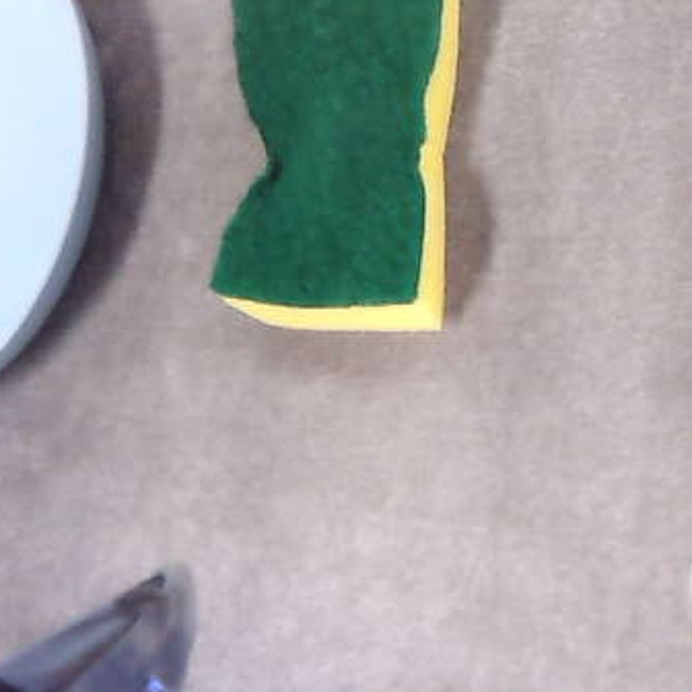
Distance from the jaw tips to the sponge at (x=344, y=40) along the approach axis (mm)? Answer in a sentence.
In the gripper's forward direction, the gap from the tips to the sponge at (x=344, y=40) measures 163 millimeters.
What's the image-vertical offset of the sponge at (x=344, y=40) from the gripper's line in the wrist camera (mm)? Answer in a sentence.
On the wrist cam picture, the sponge at (x=344, y=40) is away from where the fingers aim, vertically, by 75 millimeters up.
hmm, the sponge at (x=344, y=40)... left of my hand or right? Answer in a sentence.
From the hand's current position, the sponge at (x=344, y=40) is to the left.
